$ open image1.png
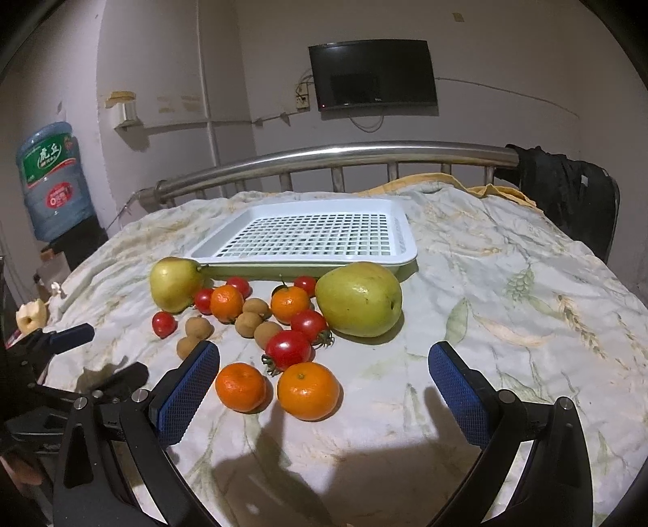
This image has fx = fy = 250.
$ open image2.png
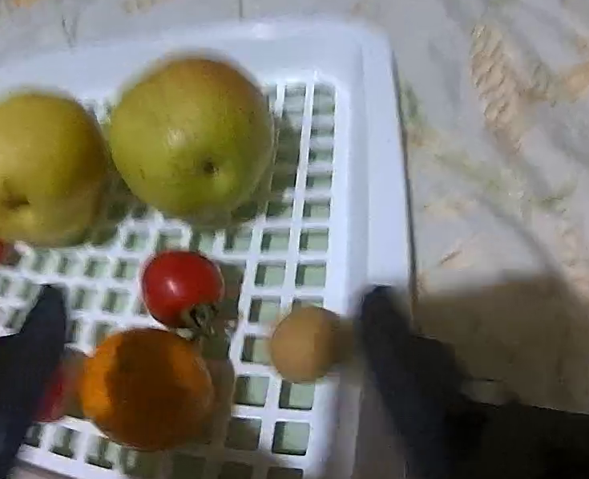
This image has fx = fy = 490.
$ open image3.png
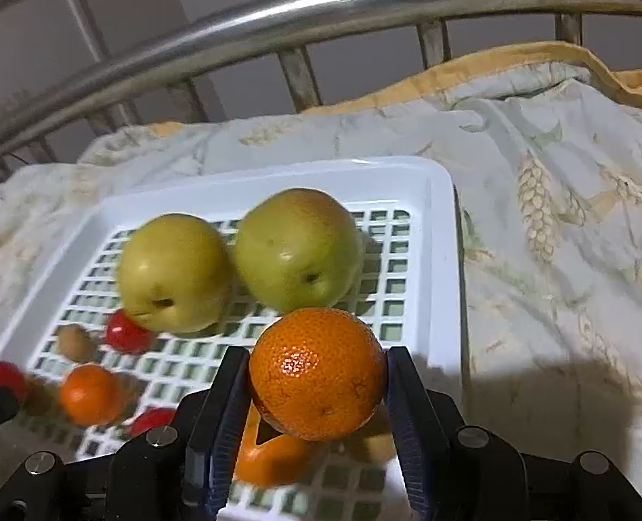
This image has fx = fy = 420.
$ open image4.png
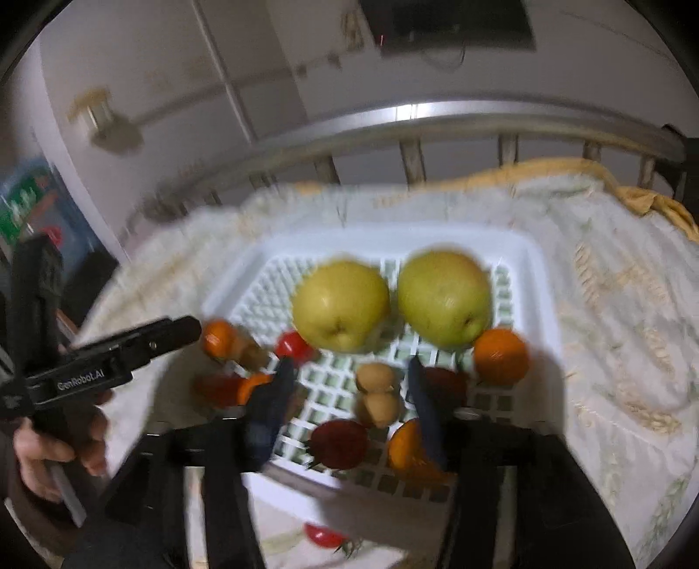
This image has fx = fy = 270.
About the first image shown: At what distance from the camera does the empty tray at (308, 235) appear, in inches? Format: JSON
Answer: {"answer_in": 15.6}
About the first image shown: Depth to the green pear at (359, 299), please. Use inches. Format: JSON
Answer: {"answer_in": 7.1}
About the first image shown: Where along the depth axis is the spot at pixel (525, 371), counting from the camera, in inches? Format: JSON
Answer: {"answer_in": 5.5}
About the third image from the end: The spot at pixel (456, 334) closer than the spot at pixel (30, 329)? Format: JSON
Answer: {"answer": false}
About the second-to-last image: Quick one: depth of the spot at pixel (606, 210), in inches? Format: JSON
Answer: {"answer_in": 8.9}
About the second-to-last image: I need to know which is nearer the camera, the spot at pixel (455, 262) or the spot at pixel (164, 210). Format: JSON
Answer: {"answer": "spot at pixel (455, 262)"}
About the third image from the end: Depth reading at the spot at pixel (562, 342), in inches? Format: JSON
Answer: {"answer_in": 6.2}
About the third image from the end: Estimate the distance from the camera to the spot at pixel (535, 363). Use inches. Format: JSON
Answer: {"answer_in": 6.2}
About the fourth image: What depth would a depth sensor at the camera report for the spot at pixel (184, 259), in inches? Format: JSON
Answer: {"answer_in": 16.0}
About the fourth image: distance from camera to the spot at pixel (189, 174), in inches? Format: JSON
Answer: {"answer_in": 18.5}
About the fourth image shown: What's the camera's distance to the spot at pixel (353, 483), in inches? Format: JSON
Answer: {"answer_in": 5.2}
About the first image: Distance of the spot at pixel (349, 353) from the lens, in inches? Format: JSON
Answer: {"answer_in": 7.7}
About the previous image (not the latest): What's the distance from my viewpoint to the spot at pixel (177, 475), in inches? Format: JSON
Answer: {"answer_in": 2.8}
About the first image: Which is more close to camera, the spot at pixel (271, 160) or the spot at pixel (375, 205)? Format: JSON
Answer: {"answer": "spot at pixel (375, 205)"}
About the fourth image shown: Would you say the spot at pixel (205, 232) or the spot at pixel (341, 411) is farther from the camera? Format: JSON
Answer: {"answer": "spot at pixel (205, 232)"}
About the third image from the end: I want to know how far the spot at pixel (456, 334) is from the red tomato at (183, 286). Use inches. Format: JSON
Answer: {"answer_in": 3.9}
